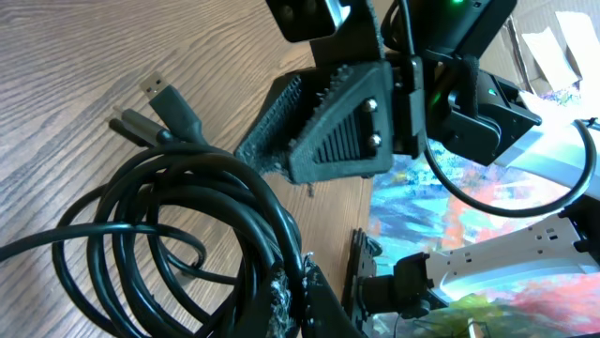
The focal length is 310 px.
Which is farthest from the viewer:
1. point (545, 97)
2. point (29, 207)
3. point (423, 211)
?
point (423, 211)

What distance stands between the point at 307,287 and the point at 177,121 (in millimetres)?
102

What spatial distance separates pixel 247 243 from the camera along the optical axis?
0.368ft

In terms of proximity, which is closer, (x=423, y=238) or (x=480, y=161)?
(x=480, y=161)

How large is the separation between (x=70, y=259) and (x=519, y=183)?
1090 millimetres

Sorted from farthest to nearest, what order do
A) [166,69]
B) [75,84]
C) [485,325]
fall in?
[485,325], [166,69], [75,84]

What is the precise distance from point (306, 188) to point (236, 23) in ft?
1.087

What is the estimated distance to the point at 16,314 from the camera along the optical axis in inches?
8.32

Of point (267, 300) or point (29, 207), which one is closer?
point (267, 300)

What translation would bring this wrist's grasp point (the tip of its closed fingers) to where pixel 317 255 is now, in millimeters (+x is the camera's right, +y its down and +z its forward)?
(29, 116, 436)

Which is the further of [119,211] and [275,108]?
[275,108]

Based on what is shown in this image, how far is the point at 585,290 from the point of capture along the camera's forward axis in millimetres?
1172

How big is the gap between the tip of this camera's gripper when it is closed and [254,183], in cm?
3.2

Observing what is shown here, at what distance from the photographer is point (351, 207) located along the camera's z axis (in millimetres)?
702

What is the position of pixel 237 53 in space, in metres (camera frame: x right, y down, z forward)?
(-0.112, -0.205, 0.535)

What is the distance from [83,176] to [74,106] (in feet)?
0.230

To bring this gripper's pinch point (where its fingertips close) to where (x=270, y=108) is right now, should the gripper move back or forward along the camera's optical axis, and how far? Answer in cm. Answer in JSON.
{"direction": "forward", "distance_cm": 8.8}

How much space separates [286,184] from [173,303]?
267 mm

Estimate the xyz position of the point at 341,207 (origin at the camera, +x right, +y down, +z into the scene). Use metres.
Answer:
(0.089, 0.083, 0.666)

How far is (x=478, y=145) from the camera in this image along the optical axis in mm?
254

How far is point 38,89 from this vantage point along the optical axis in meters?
0.267

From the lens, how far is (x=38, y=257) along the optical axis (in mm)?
230

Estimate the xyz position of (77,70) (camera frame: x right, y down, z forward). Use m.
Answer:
(-0.222, -0.098, 0.300)

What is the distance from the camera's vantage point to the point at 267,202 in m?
0.093

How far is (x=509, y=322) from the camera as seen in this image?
138.4cm

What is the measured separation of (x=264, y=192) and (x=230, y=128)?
1.245 ft

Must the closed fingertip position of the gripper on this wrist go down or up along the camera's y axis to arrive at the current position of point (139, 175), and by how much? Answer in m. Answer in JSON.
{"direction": "up", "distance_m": 0.032}
